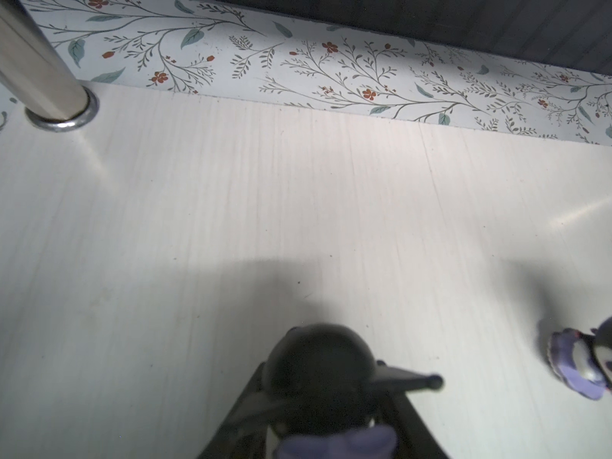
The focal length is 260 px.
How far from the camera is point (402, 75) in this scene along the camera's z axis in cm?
30.6

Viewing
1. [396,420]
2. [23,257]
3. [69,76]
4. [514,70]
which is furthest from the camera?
[514,70]

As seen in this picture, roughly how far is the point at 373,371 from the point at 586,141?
17.79 inches

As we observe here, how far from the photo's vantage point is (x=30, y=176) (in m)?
0.13

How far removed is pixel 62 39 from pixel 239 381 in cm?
31.9

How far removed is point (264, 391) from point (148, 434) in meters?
0.06

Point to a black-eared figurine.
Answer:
[319, 370]

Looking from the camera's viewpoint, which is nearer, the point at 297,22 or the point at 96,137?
the point at 96,137

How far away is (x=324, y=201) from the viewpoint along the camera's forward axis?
0.15 m

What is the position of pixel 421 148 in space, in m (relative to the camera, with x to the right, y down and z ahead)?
(0.080, -0.052, 0.173)

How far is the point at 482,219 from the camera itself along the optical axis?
15.8 centimetres

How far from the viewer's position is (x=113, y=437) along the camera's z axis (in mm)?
96

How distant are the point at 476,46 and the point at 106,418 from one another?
0.55 meters

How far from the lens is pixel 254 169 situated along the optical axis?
147 mm

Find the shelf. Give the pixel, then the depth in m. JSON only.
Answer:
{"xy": [311, 190], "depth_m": 0.147}

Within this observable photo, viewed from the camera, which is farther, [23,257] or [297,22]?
[297,22]

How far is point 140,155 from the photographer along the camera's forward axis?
0.14 metres

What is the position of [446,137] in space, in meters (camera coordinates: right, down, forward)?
(0.102, -0.062, 0.182)

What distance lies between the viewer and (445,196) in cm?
16.1
